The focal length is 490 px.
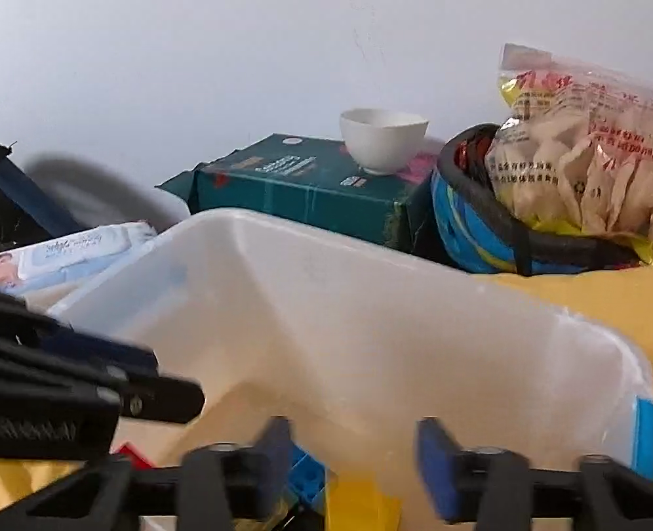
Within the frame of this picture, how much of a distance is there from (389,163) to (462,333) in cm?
32.8

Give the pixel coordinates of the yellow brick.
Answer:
(362,520)

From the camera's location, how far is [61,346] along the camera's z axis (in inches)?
6.70

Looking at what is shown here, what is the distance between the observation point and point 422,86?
61.3cm

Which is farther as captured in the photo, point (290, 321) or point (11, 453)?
point (290, 321)

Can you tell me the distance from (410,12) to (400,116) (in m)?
0.15

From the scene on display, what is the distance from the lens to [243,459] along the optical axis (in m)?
0.10

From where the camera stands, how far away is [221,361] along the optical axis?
1.142 feet

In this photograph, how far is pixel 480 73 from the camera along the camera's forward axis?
570mm

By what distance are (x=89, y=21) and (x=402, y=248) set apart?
0.76 m

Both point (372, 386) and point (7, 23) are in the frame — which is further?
point (7, 23)

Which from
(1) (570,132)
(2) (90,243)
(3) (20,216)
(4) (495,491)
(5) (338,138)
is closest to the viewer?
(4) (495,491)

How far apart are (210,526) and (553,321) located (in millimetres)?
204

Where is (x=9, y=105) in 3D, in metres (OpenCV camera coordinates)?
(-0.801, -0.421, 1.001)

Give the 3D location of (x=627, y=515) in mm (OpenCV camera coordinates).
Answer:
(52, 43, 65)

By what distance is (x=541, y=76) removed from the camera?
1.685 feet

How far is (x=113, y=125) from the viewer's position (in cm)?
88.0

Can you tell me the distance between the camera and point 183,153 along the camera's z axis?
2.748 feet
